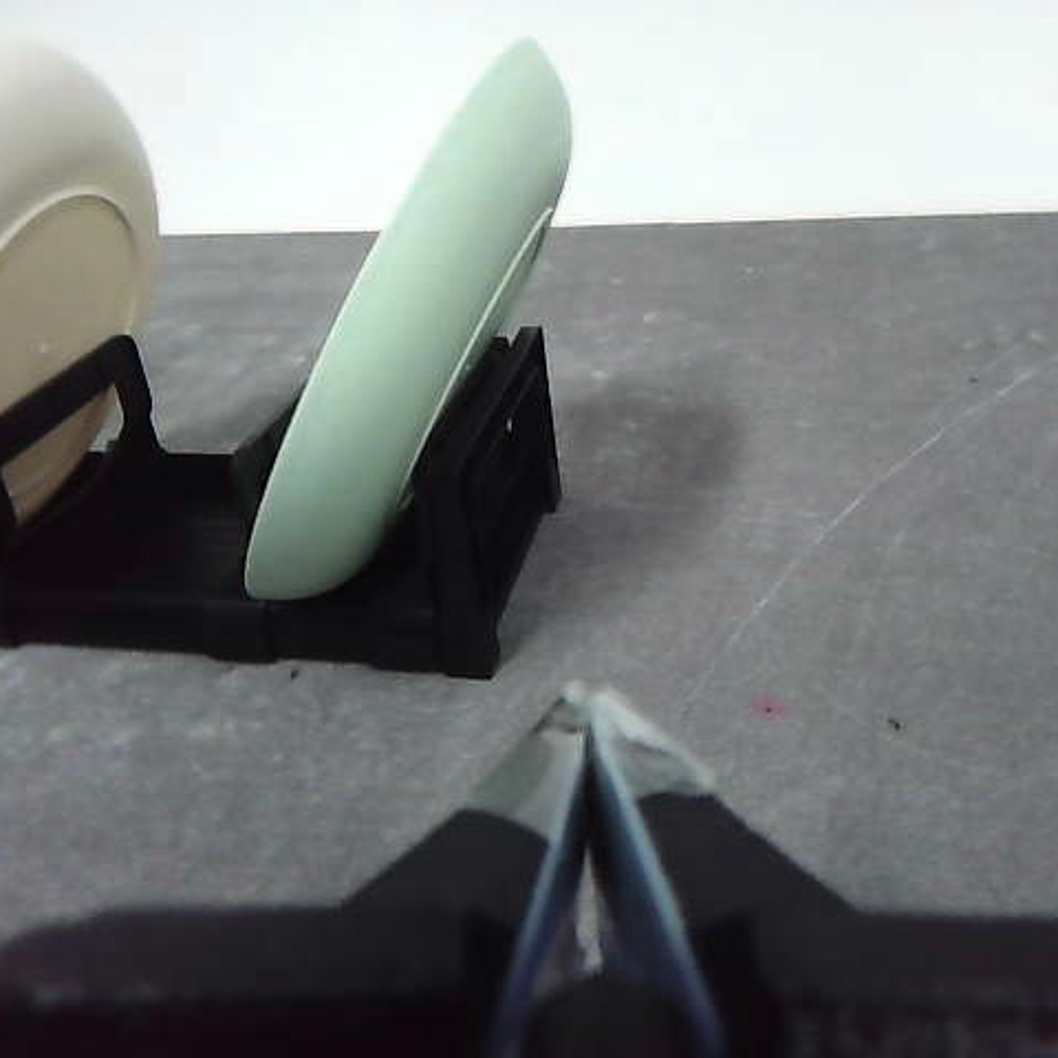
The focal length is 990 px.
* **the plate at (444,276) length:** 0.179 m.
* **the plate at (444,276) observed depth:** 0.251 m.
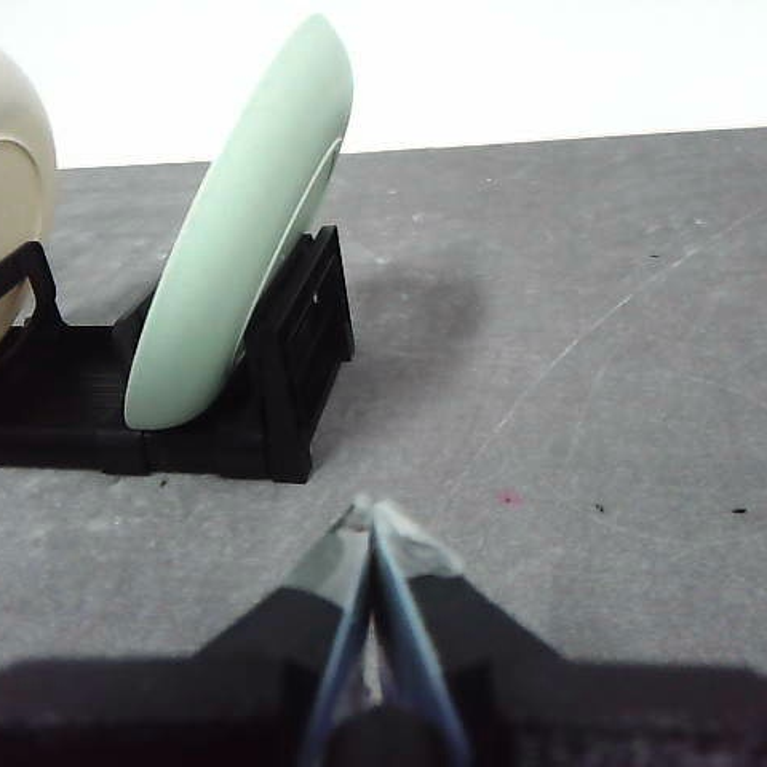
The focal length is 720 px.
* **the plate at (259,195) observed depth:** 0.248 m.
